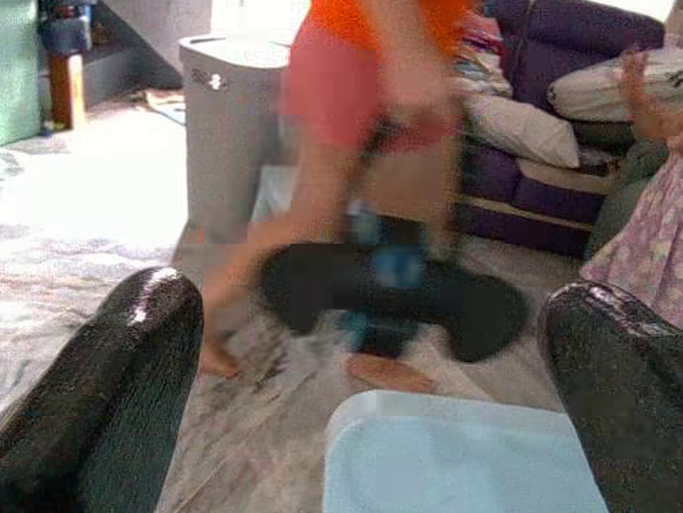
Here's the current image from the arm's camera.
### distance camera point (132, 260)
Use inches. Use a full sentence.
The camera sees point (132, 260) at a depth of 63.2 inches.

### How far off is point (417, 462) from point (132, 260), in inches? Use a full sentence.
The actual distance between point (132, 260) and point (417, 462) is close to 56.3 inches.

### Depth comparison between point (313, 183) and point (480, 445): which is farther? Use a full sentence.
Between point (313, 183) and point (480, 445), the object deeper in the scene is point (313, 183).

